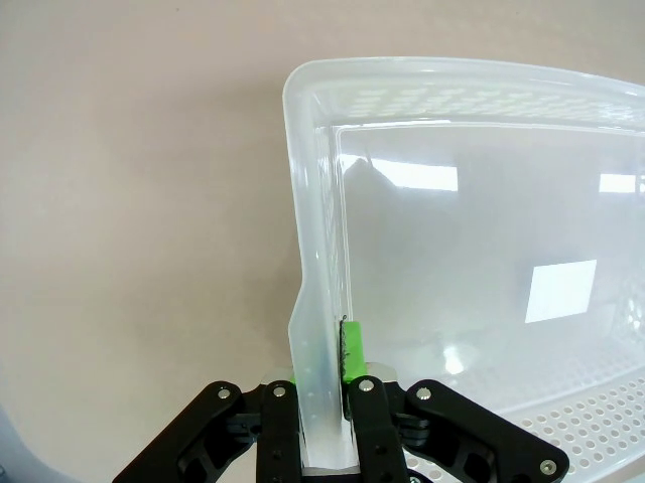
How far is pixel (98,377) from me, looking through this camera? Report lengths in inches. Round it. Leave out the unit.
10

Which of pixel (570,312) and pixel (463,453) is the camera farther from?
pixel (570,312)

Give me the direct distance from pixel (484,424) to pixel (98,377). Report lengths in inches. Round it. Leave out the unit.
11

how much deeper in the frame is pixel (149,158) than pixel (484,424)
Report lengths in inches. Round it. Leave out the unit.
4

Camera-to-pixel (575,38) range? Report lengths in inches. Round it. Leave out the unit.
6

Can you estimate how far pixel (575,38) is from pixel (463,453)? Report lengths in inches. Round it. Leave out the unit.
8

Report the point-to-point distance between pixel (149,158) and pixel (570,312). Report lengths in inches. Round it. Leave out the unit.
11

